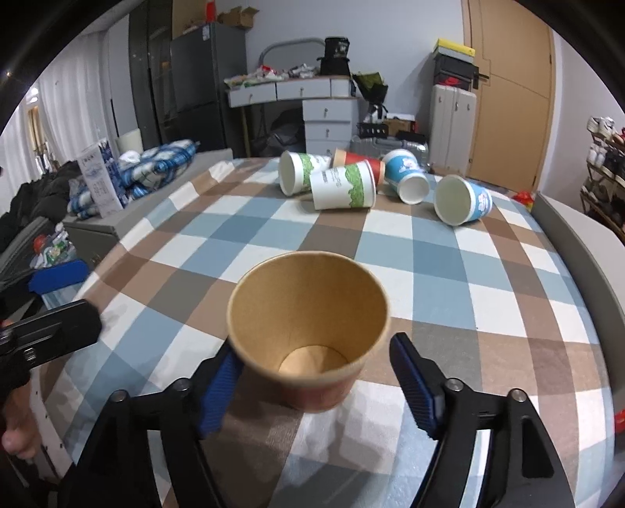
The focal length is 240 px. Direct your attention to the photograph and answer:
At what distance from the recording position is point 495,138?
1.37 meters

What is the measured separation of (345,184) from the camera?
29.3 centimetres

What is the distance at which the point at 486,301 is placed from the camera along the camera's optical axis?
0.653 ft

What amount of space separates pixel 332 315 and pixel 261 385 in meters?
0.07

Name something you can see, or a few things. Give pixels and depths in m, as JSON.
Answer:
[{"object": "checked tablecloth", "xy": [488, 297], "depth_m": 0.202}]

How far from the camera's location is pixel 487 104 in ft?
3.99

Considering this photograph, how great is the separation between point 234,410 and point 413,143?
1438 millimetres

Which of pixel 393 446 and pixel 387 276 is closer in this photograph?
pixel 393 446

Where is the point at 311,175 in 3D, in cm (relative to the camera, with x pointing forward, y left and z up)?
(30.3, 1.0, 12.7)

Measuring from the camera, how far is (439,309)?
0.20 metres

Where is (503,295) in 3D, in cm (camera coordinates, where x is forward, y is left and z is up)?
(20.3, -19.8, -2.6)

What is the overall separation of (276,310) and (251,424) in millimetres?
79

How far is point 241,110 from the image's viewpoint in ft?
5.08

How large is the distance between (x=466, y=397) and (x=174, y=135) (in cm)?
264.1

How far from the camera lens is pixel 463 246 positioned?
0.27m

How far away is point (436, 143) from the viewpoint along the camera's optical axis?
125.1 cm

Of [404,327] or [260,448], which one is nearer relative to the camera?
[260,448]

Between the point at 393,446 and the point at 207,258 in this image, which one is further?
the point at 207,258
